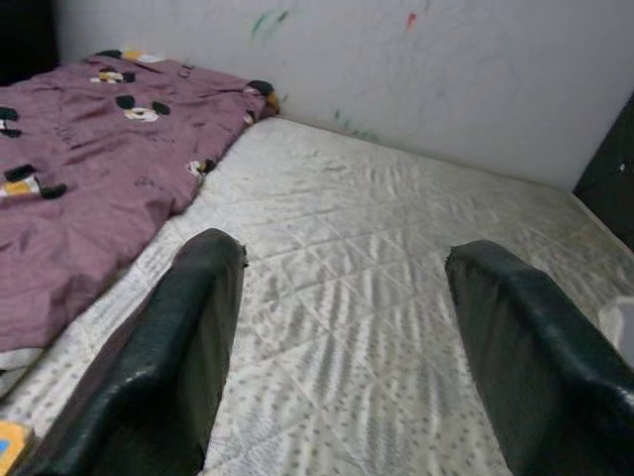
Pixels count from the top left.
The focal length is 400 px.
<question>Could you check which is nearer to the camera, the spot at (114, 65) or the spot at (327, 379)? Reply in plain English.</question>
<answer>The spot at (327, 379) is nearer the lens.</answer>
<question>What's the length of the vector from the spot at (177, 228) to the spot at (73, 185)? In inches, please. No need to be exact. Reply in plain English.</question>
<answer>Close to 8 inches.</answer>
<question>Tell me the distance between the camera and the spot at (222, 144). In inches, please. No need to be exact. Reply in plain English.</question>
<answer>Roughly 41 inches from the viewpoint.</answer>
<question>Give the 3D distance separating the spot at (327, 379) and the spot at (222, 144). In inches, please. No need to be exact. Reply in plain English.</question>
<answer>Roughly 28 inches.</answer>
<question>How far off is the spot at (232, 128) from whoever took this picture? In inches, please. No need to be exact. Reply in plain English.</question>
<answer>The camera is 44 inches from the spot at (232, 128).</answer>
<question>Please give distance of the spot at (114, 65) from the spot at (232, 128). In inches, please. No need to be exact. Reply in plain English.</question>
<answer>Roughly 17 inches.</answer>
